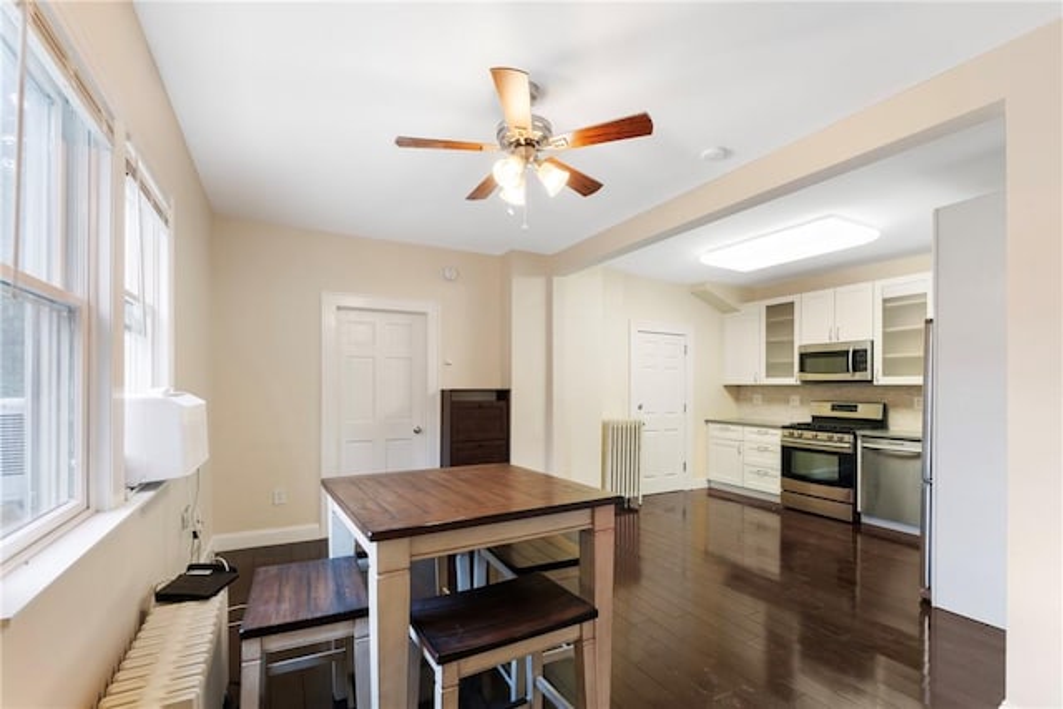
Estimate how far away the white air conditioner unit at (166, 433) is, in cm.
170.2
